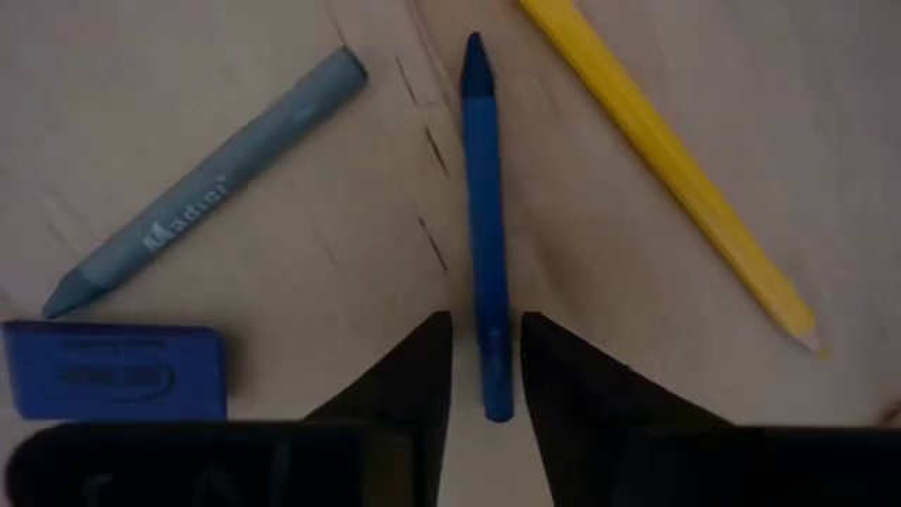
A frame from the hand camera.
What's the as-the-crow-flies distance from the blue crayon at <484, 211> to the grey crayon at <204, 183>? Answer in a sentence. The Euclidean distance from the blue crayon at <484, 211> to the grey crayon at <204, 183> measures 6.1 centimetres.
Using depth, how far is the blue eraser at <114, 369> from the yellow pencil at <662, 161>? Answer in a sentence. As the crow flies, the blue eraser at <114, 369> to the yellow pencil at <662, 161> is 13.1 centimetres.
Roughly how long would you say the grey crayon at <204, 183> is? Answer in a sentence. The overall length of the grey crayon at <204, 183> works out to 9.0 centimetres.
